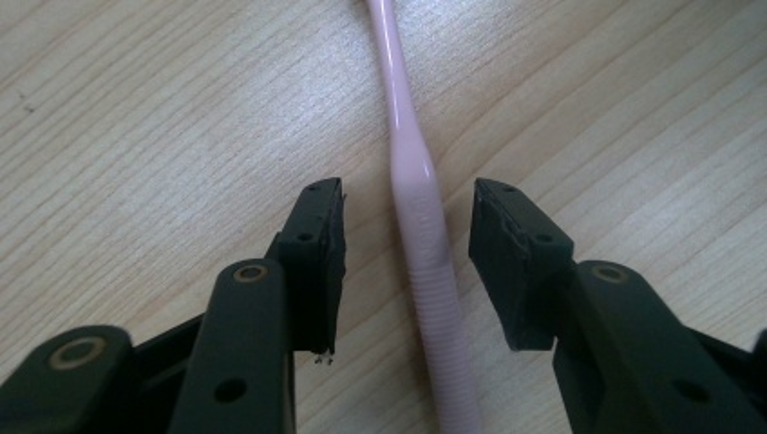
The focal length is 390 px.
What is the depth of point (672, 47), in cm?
11.3
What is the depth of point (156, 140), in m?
0.113
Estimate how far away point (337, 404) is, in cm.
12.7
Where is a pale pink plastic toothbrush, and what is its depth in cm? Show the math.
Location: (413, 176)
Edge pixels: (398, 221), (442, 212)
Span in the image = √((442 - 398)² + (221 - 212)²) = 45 px
Physical span ≈ 1.3 cm
Distance = focal length · physical span / span in the image = 390 · 1.3 / 45 = 11.3 cm
